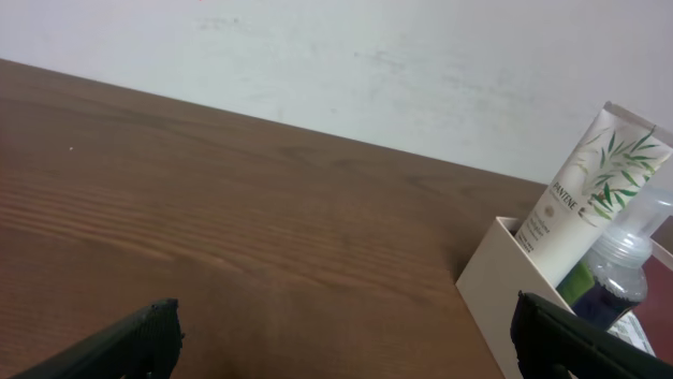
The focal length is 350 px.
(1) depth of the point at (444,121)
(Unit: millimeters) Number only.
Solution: 601
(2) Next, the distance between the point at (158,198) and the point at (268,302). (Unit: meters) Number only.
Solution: 0.175
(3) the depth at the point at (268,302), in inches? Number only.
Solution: 11.5
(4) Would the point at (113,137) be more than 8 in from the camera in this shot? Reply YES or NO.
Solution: YES.
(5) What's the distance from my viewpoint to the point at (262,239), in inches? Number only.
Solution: 13.9
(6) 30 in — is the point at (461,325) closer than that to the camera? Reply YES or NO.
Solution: YES.
